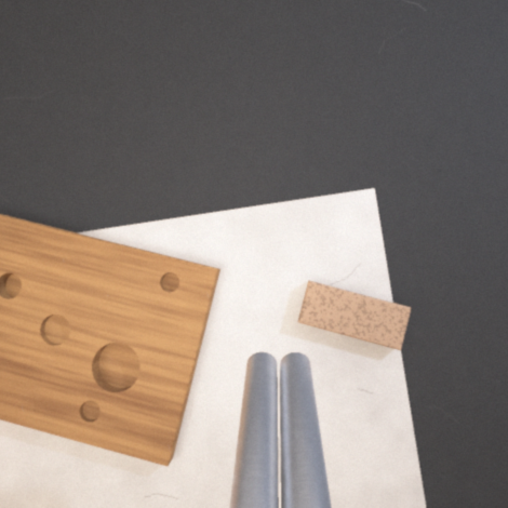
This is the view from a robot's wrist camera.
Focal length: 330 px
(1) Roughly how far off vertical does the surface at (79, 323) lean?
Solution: approximately 90°
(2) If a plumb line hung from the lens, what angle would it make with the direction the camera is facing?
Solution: approximately 6°
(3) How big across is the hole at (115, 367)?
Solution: approximately 2.7 centimeters
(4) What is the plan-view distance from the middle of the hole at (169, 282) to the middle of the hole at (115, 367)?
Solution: approximately 5.4 centimeters
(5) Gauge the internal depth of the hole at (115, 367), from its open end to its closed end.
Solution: approximately 0.7 centimeters
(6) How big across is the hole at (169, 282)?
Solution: approximately 1.1 centimeters
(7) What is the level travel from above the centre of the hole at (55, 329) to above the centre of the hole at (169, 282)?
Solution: approximately 6.8 centimeters
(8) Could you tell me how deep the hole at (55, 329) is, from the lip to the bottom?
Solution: approximately 0.3 centimeters
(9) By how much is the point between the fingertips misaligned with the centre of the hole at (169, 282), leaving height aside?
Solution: approximately 6.7 centimeters
